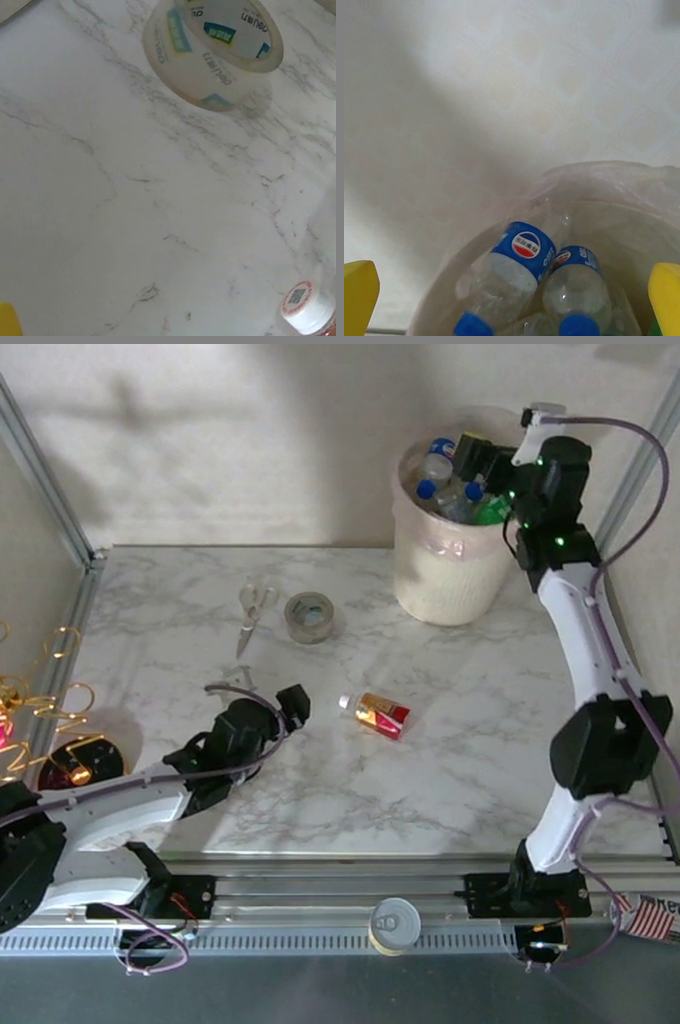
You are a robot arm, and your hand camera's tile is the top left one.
Query: side-to-side offset of the scissors blade at <4, 0> from fingertips
In mm, please.
Result: 132 millimeters left.
